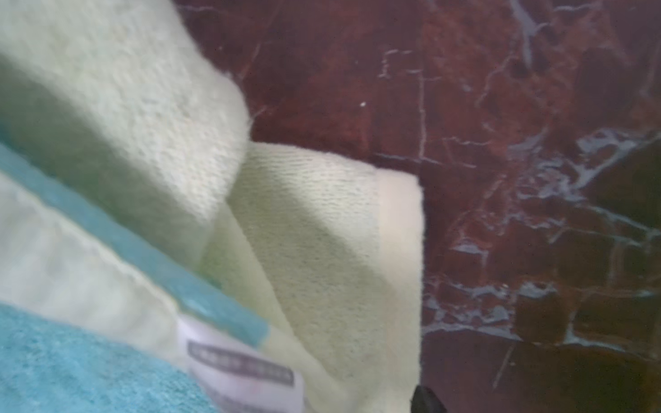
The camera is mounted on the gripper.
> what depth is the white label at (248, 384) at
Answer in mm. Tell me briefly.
69 millimeters or so.
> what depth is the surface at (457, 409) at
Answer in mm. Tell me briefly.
127 millimeters or so.
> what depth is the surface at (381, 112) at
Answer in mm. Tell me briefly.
127 millimeters or so.
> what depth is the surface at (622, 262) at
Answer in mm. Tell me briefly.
139 millimeters or so.
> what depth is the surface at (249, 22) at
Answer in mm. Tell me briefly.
121 millimeters or so.
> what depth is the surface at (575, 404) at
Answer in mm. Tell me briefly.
135 millimeters or so.
